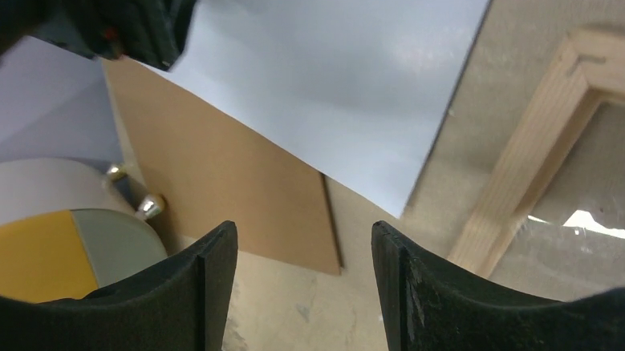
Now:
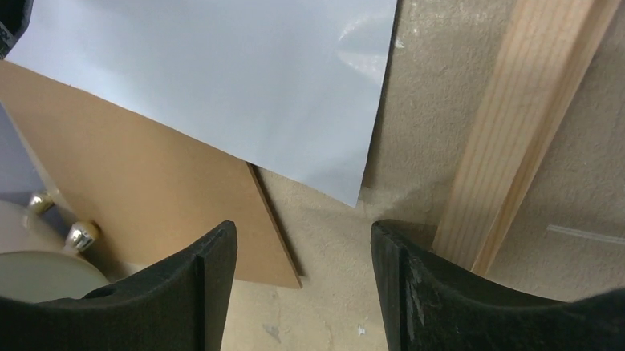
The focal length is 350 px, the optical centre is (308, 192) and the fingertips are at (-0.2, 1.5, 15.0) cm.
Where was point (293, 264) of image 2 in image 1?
[337, 256]
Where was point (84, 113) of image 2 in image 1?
[185, 109]
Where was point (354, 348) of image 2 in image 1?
[372, 333]
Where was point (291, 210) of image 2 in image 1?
[346, 213]
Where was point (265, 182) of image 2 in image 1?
[329, 188]
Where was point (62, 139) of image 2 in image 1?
[157, 125]
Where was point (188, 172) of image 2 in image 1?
[265, 171]
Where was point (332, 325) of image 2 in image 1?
[358, 311]
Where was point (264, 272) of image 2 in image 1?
[311, 259]
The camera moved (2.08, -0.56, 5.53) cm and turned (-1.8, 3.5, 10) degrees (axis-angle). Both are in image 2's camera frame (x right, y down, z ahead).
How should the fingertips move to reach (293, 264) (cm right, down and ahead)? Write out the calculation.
Same point in image 1: (337, 256)
Lens distortion: small
With the camera's turn undone = (337, 256) rotated by (1.8, -3.5, -10) degrees = (325, 240)
Shift in x = 325 - 293 = 32 px
Pixels from centre = 325 - 308 = 17 px
Depth = (focal length * move right - pixels from centre * move ahead) / shift = (350 * 2.08 - 17 * 5.53) / 32 = (728 - 94.01) / 32 = 633.99 / 32 = 19.8 cm
Right of the camera = (x - centre x) * depth / focal length = (293 - 308) * 19.8 / 350 = -0.8 cm
Down from the camera = (y - centre y) * depth / focal length = (264 - 192) * 19.8 / 350 = 4.1 cm
From the fingertips = (right, down, depth) - fingertips = (-0.8, 4.1, 19.8) - (-0.2, 1.5, 15.0) = (-0.6, 2.6, 4.8) cm
Is that point where the fingertips would close? no
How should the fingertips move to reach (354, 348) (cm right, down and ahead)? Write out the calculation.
Same point in image 1: (372, 333)
Lens distortion: small
With the camera's turn undone = (372, 333) rotated by (1.8, -3.5, -10) degrees = (372, 308)
Shift in y = 308 - 348 = -40 px
Pixels from centre = 308 - 192 = 116 px
Depth = (focal length * move down - pixels from centre * move ahead) / shift = (350 * (-0.56) - 116 * 5.53) / (-40) = (-196 - 641.48) / (-40) = -837.48 / (-40) = 20.9 cm
Right of the camera = (x - centre x) * depth / focal length = (354 - 308) * 20.9 / 350 = 2.7 cm
Down from the camera = (y - centre y) * depth / focal length = (348 - 192) * 20.9 / 350 = 9.3 cm
From the fingertips = (right, down, depth) - fingertips = (2.7, 9.3, 20.9) - (-0.2, 1.5, 15.0) = (2.9, 7.8, 5.9) cm
Is that point where the fingertips would close? no
